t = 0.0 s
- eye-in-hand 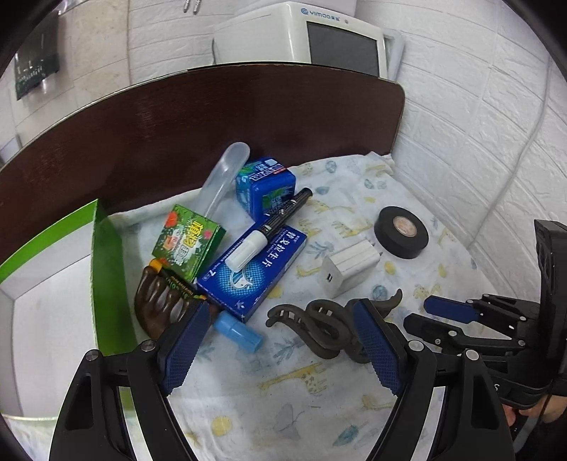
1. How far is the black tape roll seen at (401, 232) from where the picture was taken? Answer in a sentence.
The depth is 24.6 cm.
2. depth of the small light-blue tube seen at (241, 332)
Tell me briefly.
Roughly 16.7 cm from the viewpoint.
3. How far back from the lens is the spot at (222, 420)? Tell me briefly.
12.8 cm, roughly.
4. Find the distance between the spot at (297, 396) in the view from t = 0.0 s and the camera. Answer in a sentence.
It's roughly 14.7 cm from the lens.
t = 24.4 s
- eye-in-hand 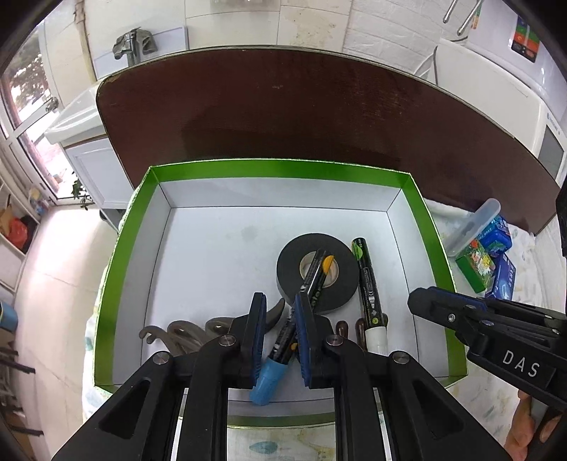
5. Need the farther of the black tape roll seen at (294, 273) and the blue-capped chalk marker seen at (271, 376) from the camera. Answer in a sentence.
The black tape roll is further.
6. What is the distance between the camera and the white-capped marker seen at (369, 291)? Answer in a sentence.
I'd estimate 16.7 cm.
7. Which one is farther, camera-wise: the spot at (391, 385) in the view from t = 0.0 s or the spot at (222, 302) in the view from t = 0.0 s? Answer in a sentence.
The farther one is the spot at (222, 302) in the view from t = 0.0 s.
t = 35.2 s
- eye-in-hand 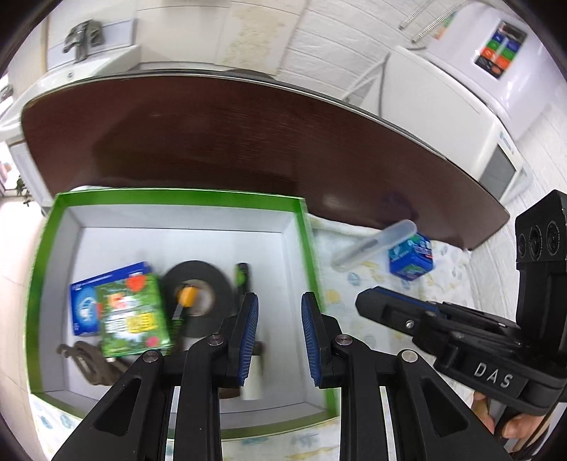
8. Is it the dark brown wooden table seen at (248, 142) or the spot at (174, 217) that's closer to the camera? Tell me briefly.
The dark brown wooden table seen at (248, 142), it seems.
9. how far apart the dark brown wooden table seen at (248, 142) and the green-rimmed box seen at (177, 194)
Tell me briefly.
Just about 8.6 cm.
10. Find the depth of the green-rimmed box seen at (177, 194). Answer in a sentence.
I'd estimate 19.6 cm.
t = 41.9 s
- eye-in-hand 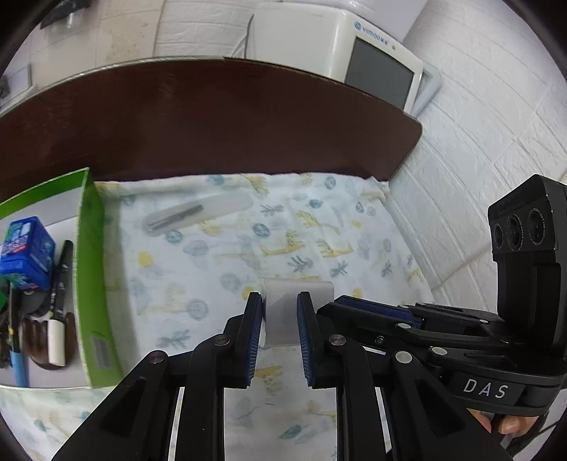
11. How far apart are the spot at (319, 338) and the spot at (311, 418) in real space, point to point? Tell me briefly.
Best guess: 15.3 cm.
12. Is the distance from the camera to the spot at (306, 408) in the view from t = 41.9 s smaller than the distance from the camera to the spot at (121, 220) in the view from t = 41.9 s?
yep
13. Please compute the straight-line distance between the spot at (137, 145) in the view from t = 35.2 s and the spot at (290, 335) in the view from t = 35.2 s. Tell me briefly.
Roughly 25.5 cm.
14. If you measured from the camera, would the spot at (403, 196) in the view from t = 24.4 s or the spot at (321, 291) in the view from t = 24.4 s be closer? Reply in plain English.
Should be the spot at (321, 291) in the view from t = 24.4 s.
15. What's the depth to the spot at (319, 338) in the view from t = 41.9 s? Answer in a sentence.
It's roughly 8.1 cm from the lens.
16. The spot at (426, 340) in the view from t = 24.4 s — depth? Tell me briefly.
14.8 cm from the camera.
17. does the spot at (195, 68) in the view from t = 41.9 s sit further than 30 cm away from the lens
nope
